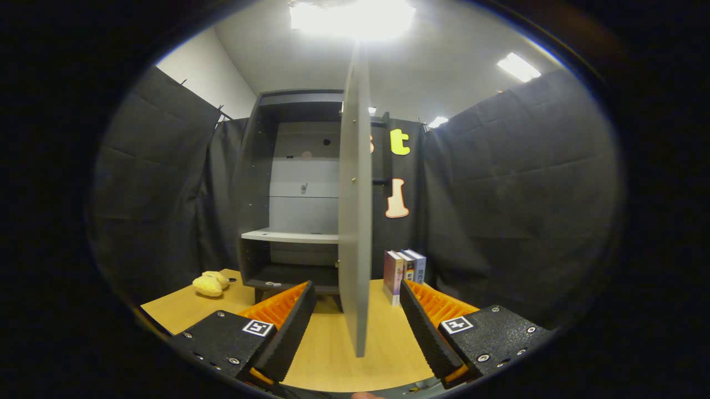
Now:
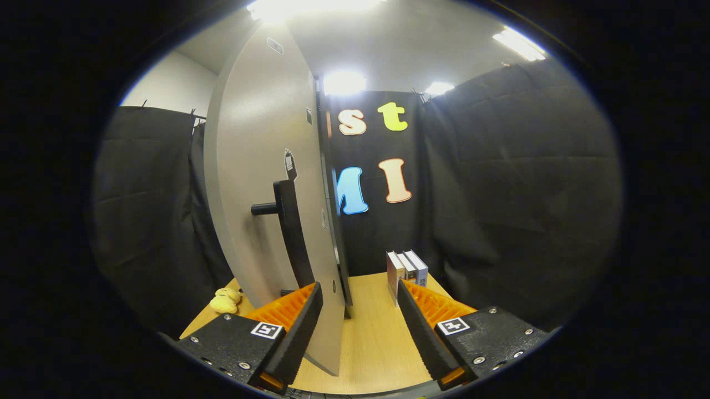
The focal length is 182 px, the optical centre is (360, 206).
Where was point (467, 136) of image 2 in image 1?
[462, 159]
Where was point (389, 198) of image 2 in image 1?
[388, 213]
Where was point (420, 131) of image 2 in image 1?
[421, 156]
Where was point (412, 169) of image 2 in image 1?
[411, 189]
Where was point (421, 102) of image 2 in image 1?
[424, 131]
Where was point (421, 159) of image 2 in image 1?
[419, 182]
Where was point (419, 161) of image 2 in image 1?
[418, 183]
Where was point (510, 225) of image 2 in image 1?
[500, 235]
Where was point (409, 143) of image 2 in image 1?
[410, 167]
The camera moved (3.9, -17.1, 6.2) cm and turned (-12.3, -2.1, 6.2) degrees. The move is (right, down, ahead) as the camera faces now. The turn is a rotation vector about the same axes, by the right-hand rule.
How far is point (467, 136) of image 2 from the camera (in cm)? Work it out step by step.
Match in image 1: (462, 159)
Lens distortion: too large to triangulate
Depth by eye ≈ 82.1 cm
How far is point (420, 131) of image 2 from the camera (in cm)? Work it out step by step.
Match in image 1: (421, 156)
Lens distortion: too large to triangulate
Depth by eye ≈ 111.5 cm
